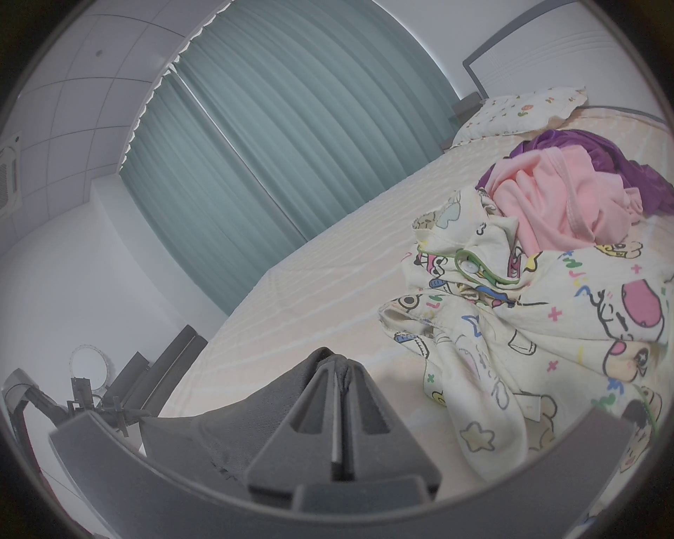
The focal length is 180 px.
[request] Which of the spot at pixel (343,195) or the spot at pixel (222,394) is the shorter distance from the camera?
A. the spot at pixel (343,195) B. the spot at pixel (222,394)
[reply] B.
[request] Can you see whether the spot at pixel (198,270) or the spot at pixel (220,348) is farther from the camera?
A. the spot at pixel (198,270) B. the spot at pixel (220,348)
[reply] A.
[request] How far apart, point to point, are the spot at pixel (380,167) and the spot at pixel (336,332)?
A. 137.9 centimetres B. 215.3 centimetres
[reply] A.
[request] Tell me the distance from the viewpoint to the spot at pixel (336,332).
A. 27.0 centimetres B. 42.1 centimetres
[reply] A.
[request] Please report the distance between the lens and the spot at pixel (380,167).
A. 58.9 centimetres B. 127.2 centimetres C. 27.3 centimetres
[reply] B.
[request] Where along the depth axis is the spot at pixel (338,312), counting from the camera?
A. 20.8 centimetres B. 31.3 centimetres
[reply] B.
